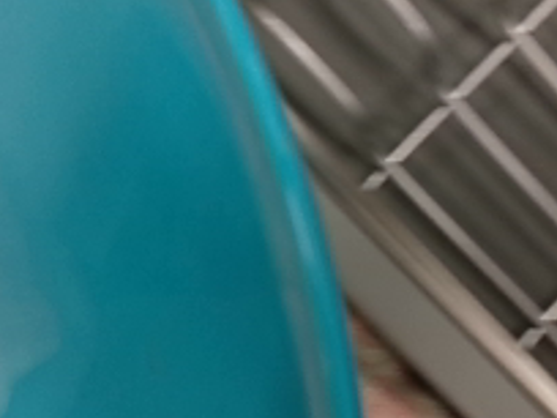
The spot at pixel (375, 189) vs the spot at pixel (487, 337): how much deeper into the scene is the first (m)? Answer in JSON. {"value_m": 0.079}
Who's farther from the camera here, the spot at pixel (479, 154) or the spot at pixel (451, 370)? Answer in JSON. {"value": "spot at pixel (479, 154)"}
How far are the spot at pixel (487, 337) and the spot at pixel (479, 154) from each other (m)? Answer in JSON. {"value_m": 0.101}
